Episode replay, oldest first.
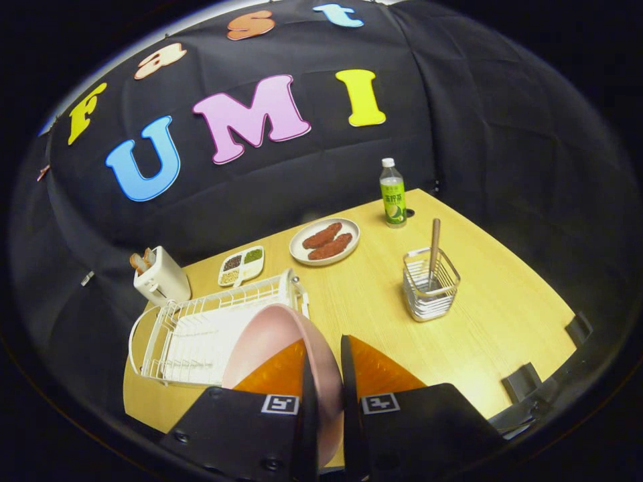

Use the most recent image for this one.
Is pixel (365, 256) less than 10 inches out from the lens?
no
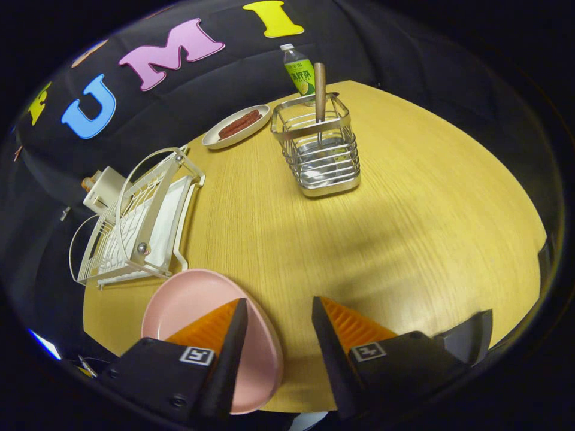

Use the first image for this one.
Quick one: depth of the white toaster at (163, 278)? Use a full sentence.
The camera is separated from the white toaster at (163, 278) by 19.3 inches.
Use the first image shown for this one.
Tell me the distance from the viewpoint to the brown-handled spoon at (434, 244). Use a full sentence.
The brown-handled spoon at (434, 244) is at a depth of 13.0 inches.
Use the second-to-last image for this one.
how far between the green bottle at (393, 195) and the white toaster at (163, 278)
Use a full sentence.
A straight line from the green bottle at (393, 195) to the white toaster at (163, 278) would be 26.4 inches long.
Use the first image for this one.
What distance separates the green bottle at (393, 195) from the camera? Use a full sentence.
Along the camera's viewing axis, the green bottle at (393, 195) is 20.6 inches out.
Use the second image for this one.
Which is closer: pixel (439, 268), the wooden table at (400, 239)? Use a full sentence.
From the camera's viewpoint, the closer of pixel (439, 268) and the wooden table at (400, 239) is pixel (439, 268).
